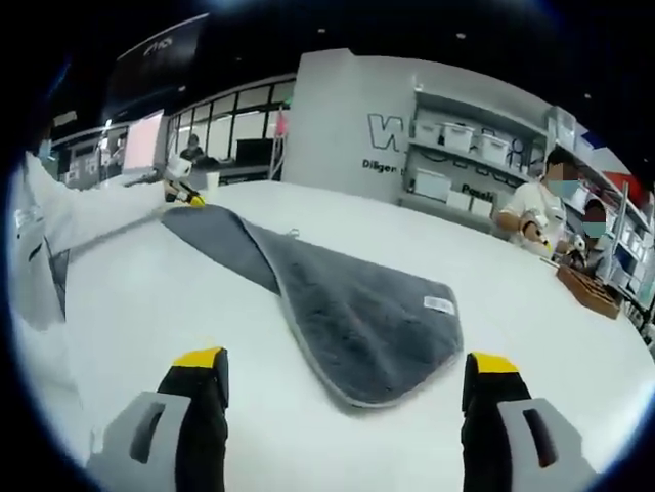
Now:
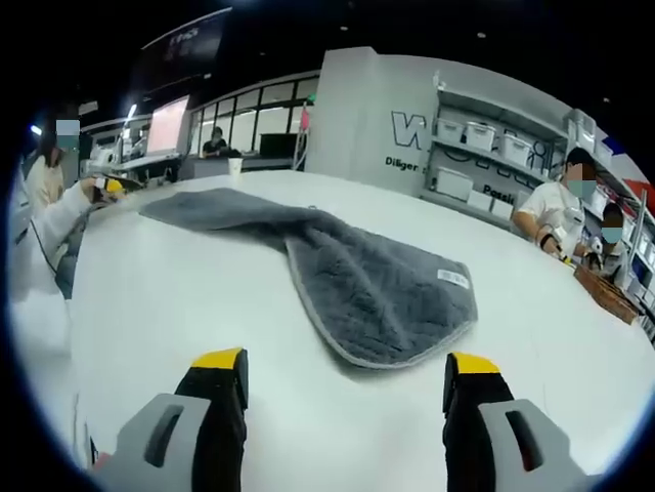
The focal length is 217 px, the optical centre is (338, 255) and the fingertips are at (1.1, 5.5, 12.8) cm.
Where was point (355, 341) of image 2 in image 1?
[349, 382]
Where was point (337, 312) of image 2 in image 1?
[332, 355]
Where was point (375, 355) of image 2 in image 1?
[367, 395]
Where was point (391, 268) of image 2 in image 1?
[380, 304]
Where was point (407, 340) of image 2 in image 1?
[397, 379]
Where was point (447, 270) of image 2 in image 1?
[433, 296]
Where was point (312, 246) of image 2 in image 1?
[303, 282]
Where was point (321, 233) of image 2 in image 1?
[312, 269]
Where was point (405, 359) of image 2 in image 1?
[395, 397]
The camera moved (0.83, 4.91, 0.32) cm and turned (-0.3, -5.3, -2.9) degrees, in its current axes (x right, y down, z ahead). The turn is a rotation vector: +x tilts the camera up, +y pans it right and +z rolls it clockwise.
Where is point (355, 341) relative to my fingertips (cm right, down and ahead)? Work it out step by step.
Same point in image 1: (349, 382)
Lens distortion: too large to triangulate
Depth by eye ≈ 16.5 cm
Right of the camera ≈ 1.3 cm
Down from the camera ≈ 6.9 cm
Offset = (right, down, depth) − fingertips = (1.3, 6.9, 16.5) − (1.1, 5.5, 12.8) = (0.2, 1.4, 3.7) cm
Would closing now pinch that exact spot? no
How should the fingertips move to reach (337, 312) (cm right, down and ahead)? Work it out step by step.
Same point in image 1: (332, 355)
Lens distortion: too large to triangulate
Depth by eye ≈ 19.6 cm
Right of the camera = (x − centre x) × depth / focal length = (337 − 338) × 19.6 / 217 = -0.1 cm
Down from the camera = (y − centre y) × depth / focal length = (312 − 255) × 19.6 / 217 = 5.1 cm
Offset = (right, down, depth) − fingertips = (-0.1, 5.1, 19.6) − (1.1, 5.5, 12.8) = (-1.2, -0.4, 6.8) cm
Would closing now pinch that exact spot? no
